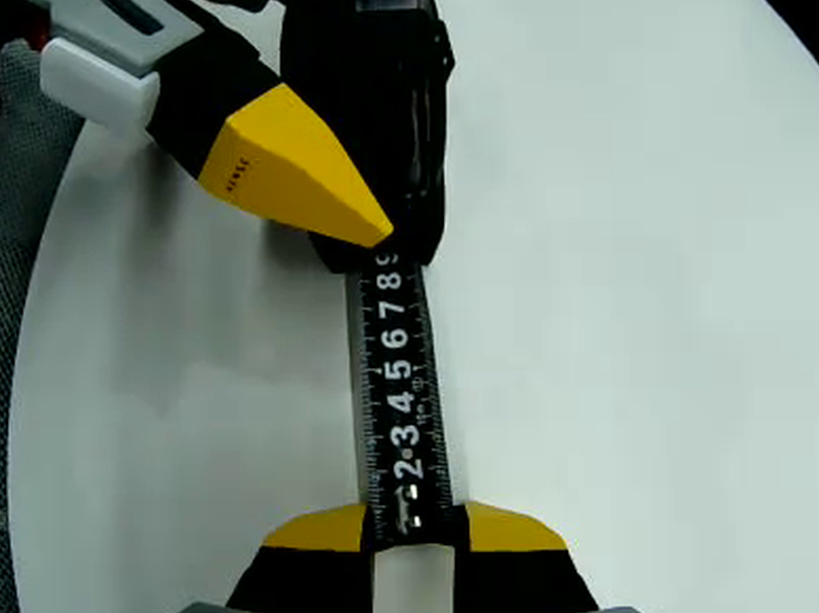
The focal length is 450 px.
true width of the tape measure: 2.2 centimeters
